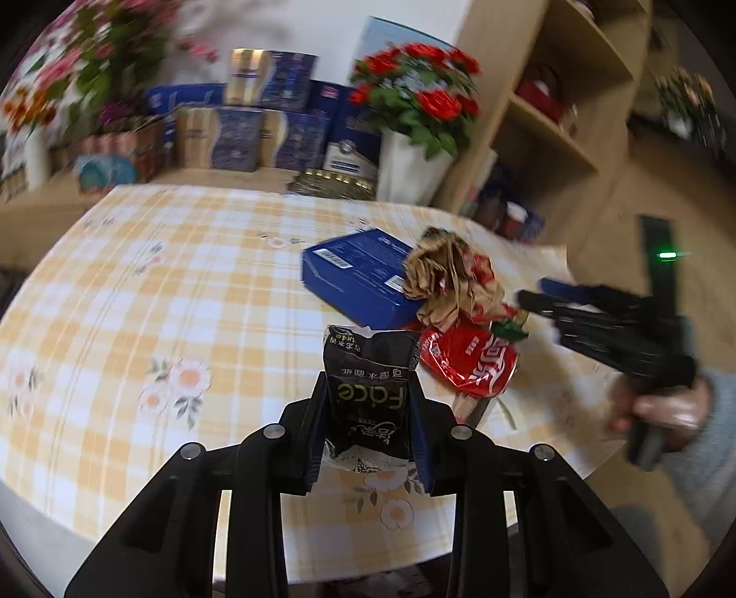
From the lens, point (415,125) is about 447 millimeters away.
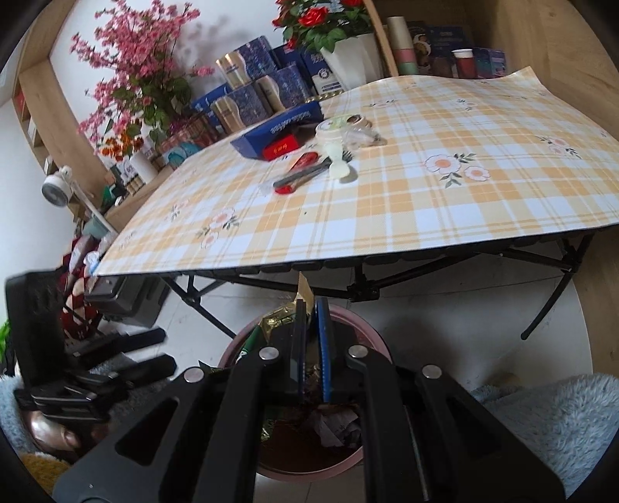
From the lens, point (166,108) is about 879 millimeters away.
